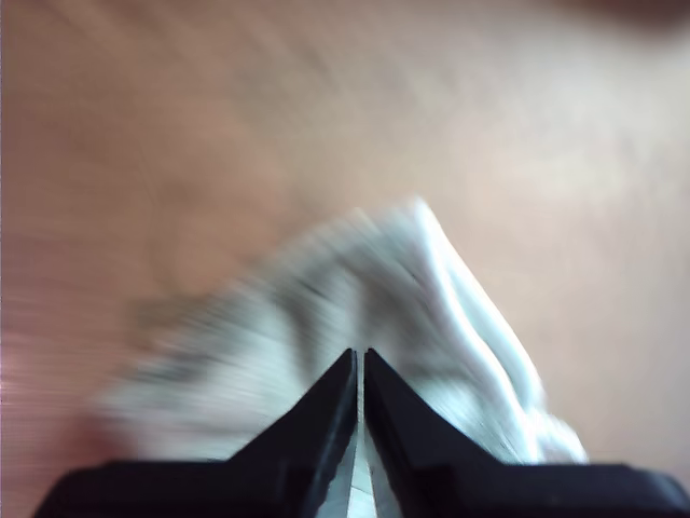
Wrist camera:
Point <632, 191> is how far from the camera, in cm? Roughly is fine. Just the number.
Answer:
27
For point <189, 362> and point <468, 42>, whose distance to the camera is larger?
Answer:
point <468, 42>
Tell me which of point <150, 59> and point <659, 301> is more distant from the lens.
Answer:
point <659, 301>
